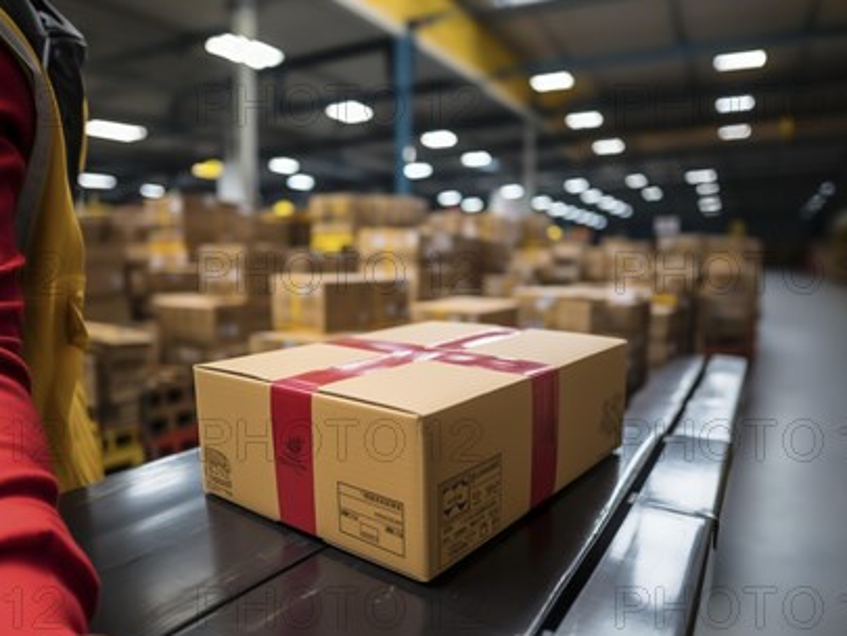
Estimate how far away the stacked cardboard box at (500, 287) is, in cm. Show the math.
Endpoints: (483, 284), (517, 284)
True size ≈ 34.5 cm
Apparent size = 517 - 483 = 34 px
Focal length ≈ 680 px
Depth = focal length · true size / apparent size = 680 · 34.5 / 34 = 690.0 cm
